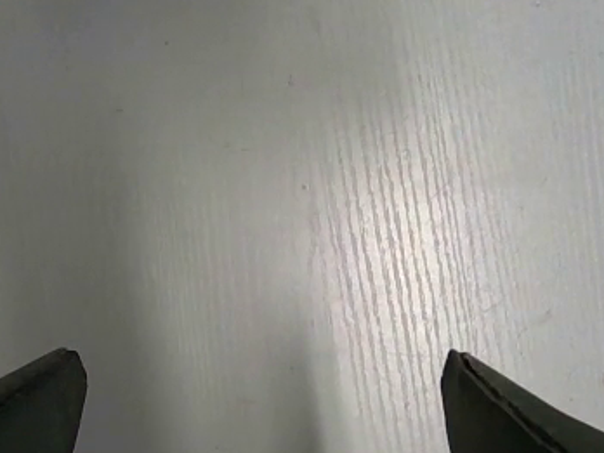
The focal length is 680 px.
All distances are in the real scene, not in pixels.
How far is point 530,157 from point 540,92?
24 millimetres

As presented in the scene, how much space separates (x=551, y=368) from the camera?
0.247 meters

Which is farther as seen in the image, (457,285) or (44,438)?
(457,285)

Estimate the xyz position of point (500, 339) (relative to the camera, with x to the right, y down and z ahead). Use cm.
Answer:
(7.3, 4.1, 24.7)

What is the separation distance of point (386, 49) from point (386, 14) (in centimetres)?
1.3

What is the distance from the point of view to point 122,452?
9.26 inches

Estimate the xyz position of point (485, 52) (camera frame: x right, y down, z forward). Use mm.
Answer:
(67, -63, 257)

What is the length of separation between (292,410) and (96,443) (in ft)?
0.233

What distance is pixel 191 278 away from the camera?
0.243 m

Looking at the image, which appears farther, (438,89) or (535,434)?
(438,89)

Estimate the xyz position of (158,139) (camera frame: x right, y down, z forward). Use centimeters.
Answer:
(-5.1, -3.1, 24.7)

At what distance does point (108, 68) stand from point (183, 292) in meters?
0.085

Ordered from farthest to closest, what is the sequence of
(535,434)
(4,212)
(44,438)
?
(4,212)
(44,438)
(535,434)

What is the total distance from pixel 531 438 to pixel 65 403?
0.301 ft

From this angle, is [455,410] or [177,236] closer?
[455,410]

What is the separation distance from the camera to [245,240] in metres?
0.245

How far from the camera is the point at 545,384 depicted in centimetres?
24.6

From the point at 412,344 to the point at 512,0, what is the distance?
13.2cm

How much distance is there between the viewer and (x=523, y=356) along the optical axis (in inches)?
9.71

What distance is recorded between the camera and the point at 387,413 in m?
0.242

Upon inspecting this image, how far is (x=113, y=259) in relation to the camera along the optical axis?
9.53 inches

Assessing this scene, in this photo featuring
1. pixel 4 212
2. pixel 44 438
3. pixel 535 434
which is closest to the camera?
pixel 535 434

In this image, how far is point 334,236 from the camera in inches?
9.73
